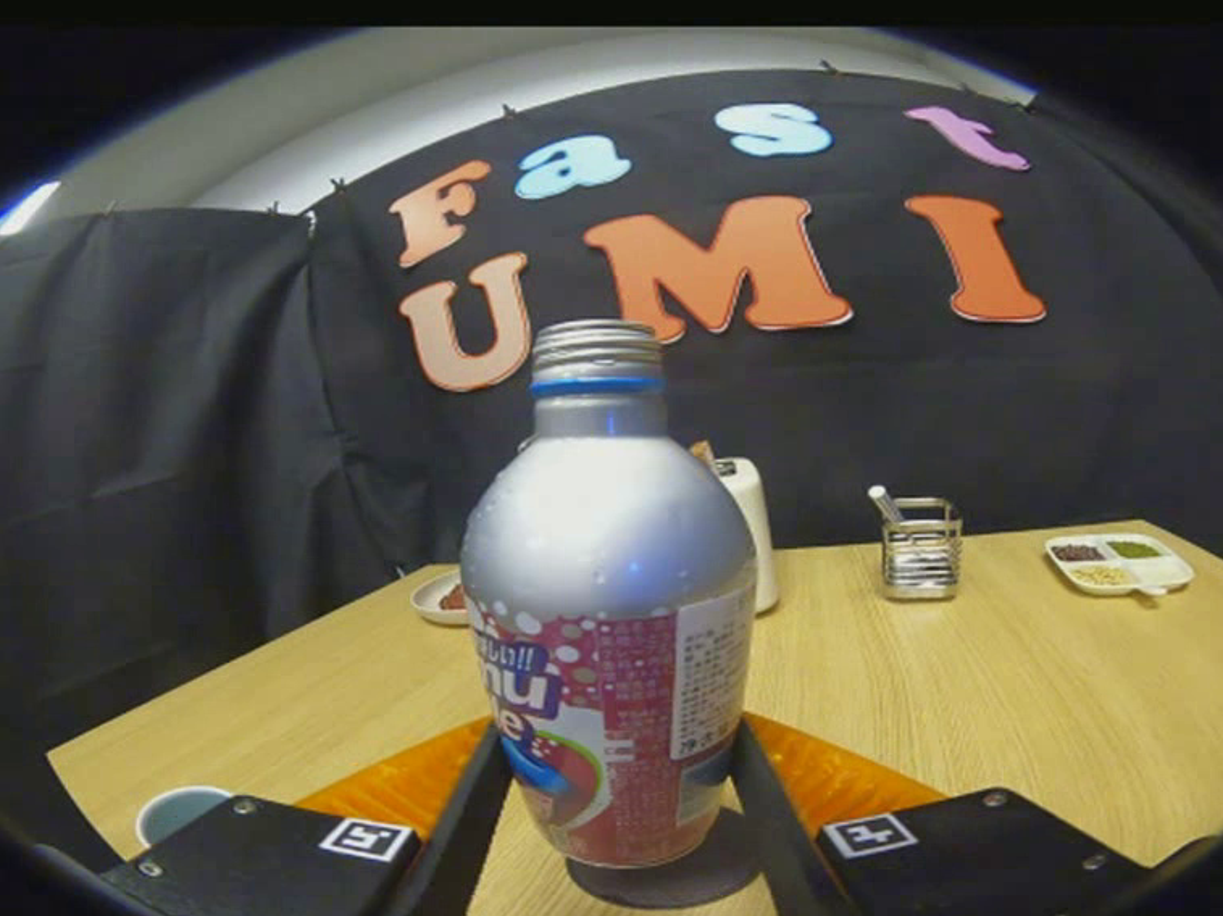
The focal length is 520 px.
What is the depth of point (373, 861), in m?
0.061
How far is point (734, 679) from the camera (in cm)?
11.5
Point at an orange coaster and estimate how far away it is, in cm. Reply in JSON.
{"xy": [675, 886], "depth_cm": 19.0}
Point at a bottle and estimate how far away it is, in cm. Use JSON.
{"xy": [607, 618], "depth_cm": 9.7}
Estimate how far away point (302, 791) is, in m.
0.302
